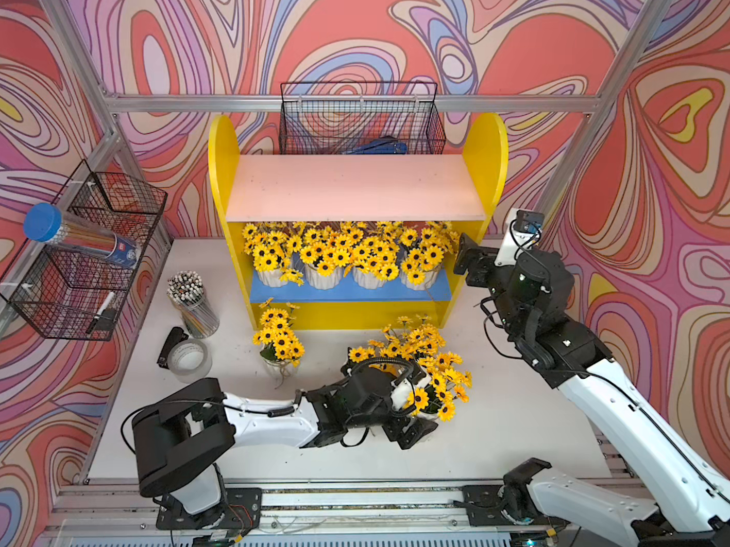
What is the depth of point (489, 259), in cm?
59.3
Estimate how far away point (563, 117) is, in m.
0.961
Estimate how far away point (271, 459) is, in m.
0.935
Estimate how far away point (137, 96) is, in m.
0.907
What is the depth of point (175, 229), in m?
1.229
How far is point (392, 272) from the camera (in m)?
0.809
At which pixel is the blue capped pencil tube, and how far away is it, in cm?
(48, 224), 62.5 cm
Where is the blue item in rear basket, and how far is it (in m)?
(390, 145), 0.896 m
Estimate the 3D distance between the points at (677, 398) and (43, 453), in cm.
123.5
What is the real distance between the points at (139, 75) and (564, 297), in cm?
96.9
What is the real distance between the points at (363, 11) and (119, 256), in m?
0.714
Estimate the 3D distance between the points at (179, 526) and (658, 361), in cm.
100.4
